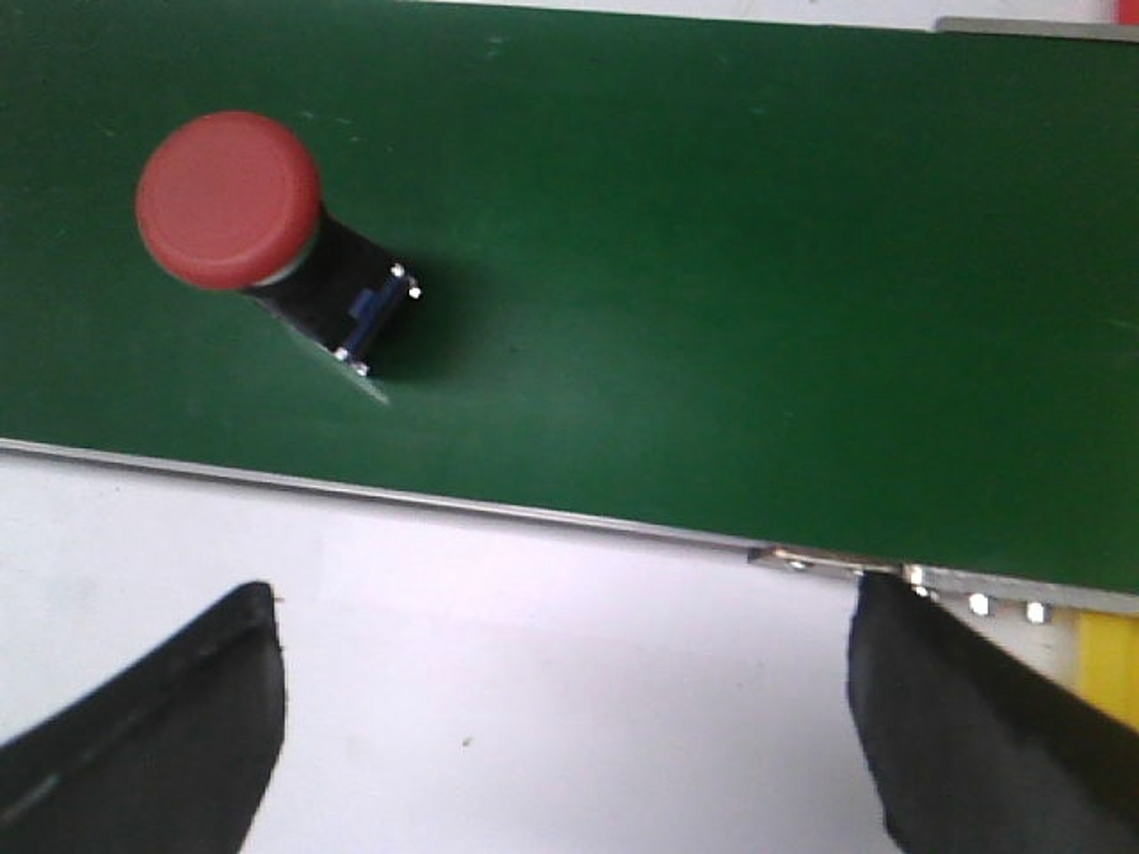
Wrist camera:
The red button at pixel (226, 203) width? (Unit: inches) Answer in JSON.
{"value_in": 1.4}
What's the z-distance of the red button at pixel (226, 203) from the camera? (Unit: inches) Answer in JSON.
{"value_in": 6.7}
